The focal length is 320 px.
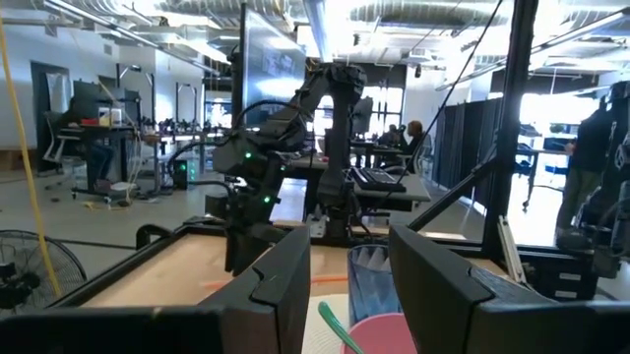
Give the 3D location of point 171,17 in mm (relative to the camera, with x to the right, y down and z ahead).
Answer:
(-2067, -2314, 4477)

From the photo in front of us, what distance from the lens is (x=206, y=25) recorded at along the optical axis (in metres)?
4.686

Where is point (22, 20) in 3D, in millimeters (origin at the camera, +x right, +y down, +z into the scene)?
(-3892, -2113, 4175)

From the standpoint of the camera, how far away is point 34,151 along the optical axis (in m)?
4.441

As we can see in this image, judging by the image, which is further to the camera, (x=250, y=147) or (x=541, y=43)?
(x=541, y=43)

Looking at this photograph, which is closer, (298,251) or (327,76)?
(298,251)

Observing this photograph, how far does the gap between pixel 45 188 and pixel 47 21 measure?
2.332 metres

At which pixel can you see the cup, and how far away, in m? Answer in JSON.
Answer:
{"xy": [371, 283], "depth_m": 0.380}

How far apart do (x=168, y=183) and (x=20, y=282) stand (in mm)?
3667

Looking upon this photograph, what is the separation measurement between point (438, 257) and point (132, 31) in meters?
5.729

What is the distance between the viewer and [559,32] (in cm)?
383.7

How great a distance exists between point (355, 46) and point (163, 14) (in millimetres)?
2726

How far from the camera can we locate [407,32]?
456.7cm

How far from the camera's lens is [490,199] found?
28.35 inches

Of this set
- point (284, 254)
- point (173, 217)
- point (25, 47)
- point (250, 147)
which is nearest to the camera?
point (284, 254)

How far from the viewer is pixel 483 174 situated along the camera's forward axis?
0.711 metres

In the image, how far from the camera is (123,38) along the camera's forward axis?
479.7 cm

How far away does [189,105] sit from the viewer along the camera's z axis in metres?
5.051
